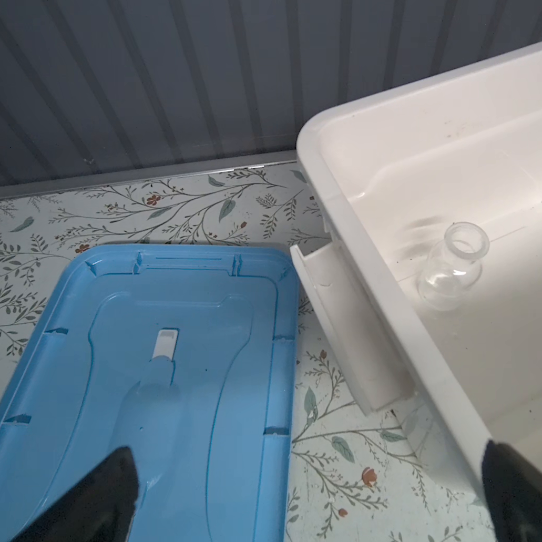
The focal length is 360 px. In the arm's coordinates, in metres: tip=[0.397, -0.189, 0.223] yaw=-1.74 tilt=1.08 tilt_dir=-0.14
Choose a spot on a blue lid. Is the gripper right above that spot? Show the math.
Blue lid: at (157, 366)
Spot straight below the gripper: (318, 508)
Gap right in the image: about -0.143 m
Gap up in the image: about 0.101 m
Image right, in the arm's axes = (cos(yaw), sin(yaw)) = (cos(-1.74), sin(-1.74)) = (-0.168, -0.986)
Image up, in the arm's axes = (-sin(yaw), cos(yaw)) = (0.986, -0.168)
Move = gap right * image right + gap up * image up = -0.143 * (-0.168, -0.986) + 0.101 * (0.986, -0.168) = (0.124, 0.124) m
New position = tip + move = (0.397, -0.189) + (0.124, 0.124) = (0.521, -0.065) m
Distance to move = sqrt(0.124^2 + 0.124^2) = 0.175 m
Lined up (within 0.02 m)? 0.175 >= 0.02, so no
